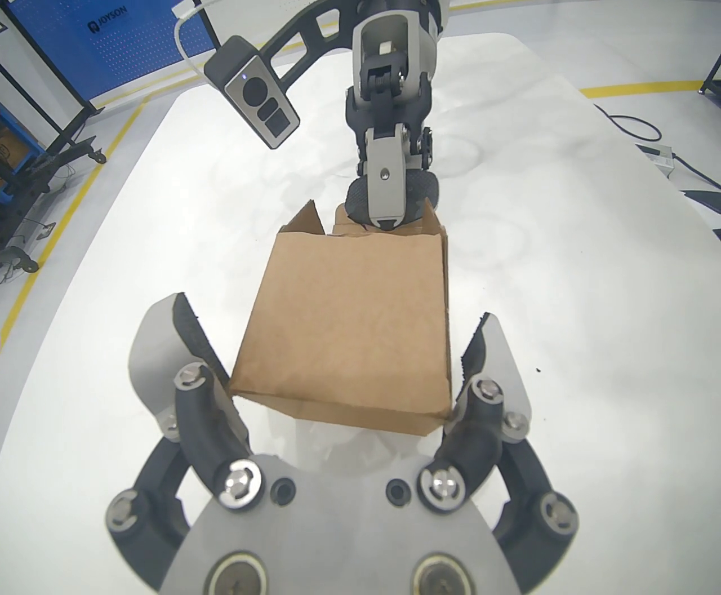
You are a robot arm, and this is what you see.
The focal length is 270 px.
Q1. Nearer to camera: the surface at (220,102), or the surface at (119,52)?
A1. surface at (220,102)

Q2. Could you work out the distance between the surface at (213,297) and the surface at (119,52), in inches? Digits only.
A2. 136.9

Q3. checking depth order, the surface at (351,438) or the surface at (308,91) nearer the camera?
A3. surface at (351,438)

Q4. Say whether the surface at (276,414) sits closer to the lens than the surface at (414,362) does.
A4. No

